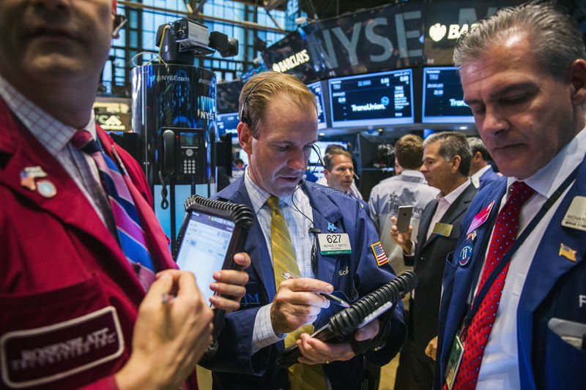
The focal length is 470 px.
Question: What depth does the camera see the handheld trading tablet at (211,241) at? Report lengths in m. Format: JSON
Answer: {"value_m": 0.736}

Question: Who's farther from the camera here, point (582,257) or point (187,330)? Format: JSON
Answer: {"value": "point (582,257)"}

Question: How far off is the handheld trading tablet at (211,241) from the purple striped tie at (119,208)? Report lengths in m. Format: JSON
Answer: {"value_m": 0.161}

